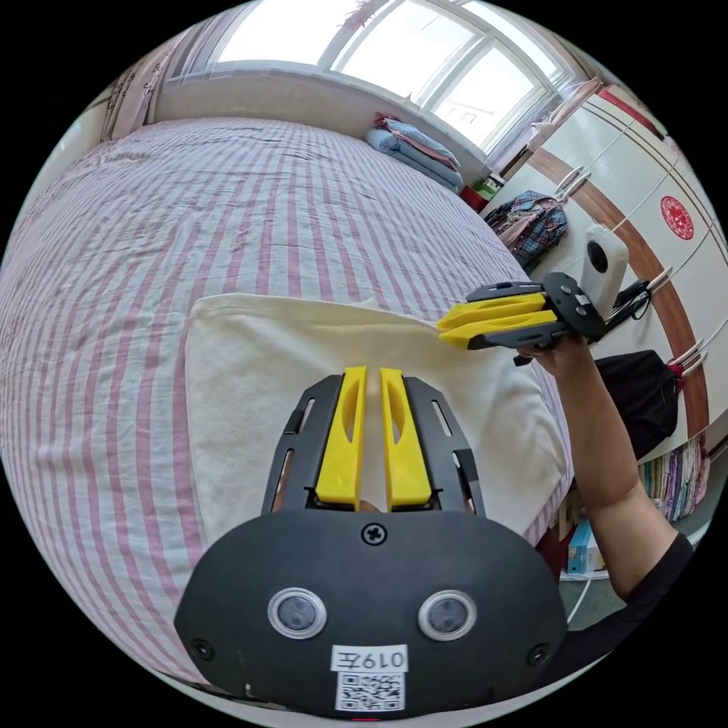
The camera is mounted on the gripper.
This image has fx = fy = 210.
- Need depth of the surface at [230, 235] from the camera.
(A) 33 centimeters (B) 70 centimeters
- A
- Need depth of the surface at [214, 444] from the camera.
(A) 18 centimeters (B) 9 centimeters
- A
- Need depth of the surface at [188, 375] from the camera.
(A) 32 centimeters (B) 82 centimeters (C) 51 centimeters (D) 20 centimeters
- D
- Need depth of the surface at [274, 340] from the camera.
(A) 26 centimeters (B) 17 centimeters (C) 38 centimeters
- A
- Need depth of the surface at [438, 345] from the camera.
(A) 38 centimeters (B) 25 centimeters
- A
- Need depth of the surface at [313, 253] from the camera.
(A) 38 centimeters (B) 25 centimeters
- A
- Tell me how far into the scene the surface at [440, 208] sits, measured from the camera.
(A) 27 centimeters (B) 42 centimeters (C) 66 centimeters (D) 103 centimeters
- D
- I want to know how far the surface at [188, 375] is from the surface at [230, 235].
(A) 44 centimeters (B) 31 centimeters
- B
